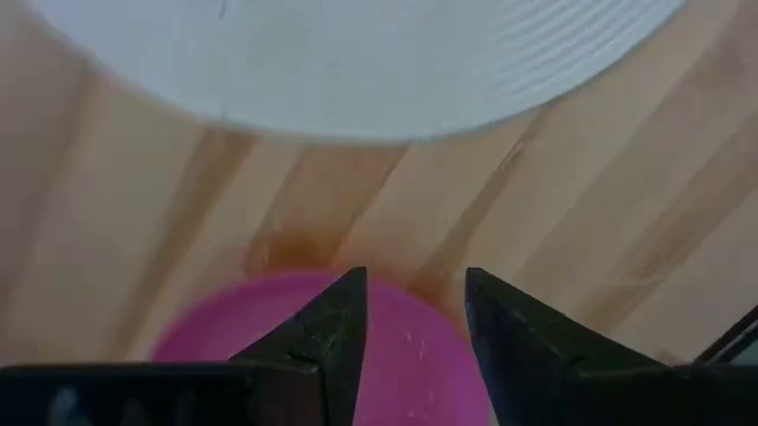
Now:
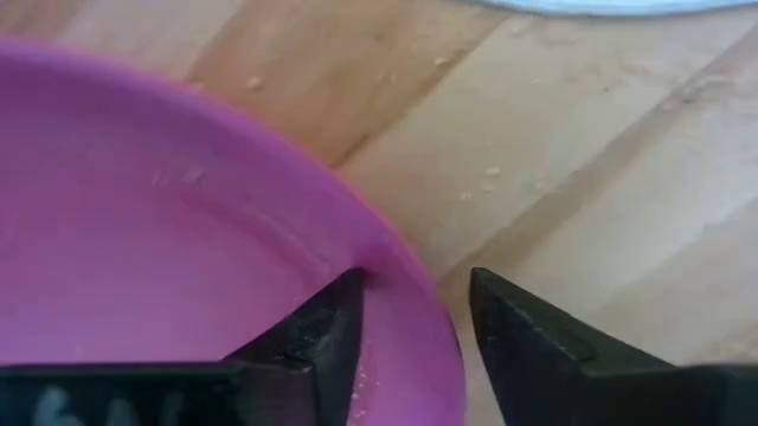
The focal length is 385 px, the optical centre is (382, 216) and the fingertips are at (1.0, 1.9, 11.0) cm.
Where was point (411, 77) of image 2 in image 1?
[372, 182]
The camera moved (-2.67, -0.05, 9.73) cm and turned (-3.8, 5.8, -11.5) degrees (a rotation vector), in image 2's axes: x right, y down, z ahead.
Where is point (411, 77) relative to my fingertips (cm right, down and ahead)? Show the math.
Match in image 1: (372, 182)
Lens distortion: small
Corrected for the turn = (372, 182) rotated by (3.8, -5.8, 11.5) degrees = (342, 151)
Shift in y = 151 − 77 = 74 px
Pixels from centre = 151 − 216 = -65 px
Depth = (focal length × move down − pixels from centre × move ahead) ÷ shift = (385 × (-0.05) − (-65) × 9.73) ÷ 74 = (-19.25 − (-632.45)) ÷ 74 = 613.2 ÷ 74 = 8.3 cm
Right of the camera = (x − centre x) × depth ÷ focal length = (411 − 382) × 8.3 ÷ 385 = 0.6 cm
Down from the camera = (y − centre y) × depth ÷ focal length = (77 − 216) × 8.3 ÷ 385 = -3.0 cm
From the fingertips = (right, down, depth) − fingertips = (0.6, -3.0, 8.3) − (1.0, 1.9, 11.0) = (-0.4, -4.9, -2.7) cm
Would closing now pinch that exact spot? no
